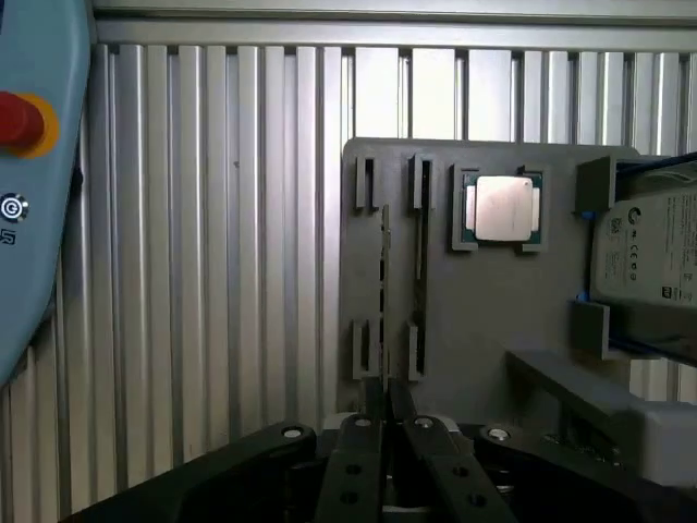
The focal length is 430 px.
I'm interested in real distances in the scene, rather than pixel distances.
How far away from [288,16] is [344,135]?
0.301 feet

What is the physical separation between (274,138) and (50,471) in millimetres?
279

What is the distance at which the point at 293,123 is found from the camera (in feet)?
0.98

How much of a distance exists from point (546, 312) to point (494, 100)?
0.499ft

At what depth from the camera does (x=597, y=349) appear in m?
0.26

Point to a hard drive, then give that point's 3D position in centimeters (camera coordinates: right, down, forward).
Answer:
(653, 263), at (16.9, -0.2, 23.4)

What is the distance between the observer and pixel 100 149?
0.959ft

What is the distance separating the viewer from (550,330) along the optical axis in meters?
0.30

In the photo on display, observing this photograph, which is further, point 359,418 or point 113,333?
point 113,333

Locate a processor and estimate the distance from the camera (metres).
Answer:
(501, 208), 0.279 metres

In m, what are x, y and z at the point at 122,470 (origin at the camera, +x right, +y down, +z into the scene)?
(-0.159, 0.144, 0.299)

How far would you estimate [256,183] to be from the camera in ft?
0.98

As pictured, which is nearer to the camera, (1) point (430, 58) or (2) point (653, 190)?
(2) point (653, 190)

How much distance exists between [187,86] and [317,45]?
0.09m

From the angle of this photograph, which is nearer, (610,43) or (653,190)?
(653,190)

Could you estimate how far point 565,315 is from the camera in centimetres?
29.7

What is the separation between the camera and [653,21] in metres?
0.30

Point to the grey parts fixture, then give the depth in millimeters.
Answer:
(479,328), 295 millimeters

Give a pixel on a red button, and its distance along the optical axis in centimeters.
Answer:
(22, 121), 23.5 centimeters

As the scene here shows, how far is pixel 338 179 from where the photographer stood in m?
0.30

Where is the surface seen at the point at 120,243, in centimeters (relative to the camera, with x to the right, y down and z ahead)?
(-15.7, -1.6, 29.5)

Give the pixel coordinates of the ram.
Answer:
(383, 288)
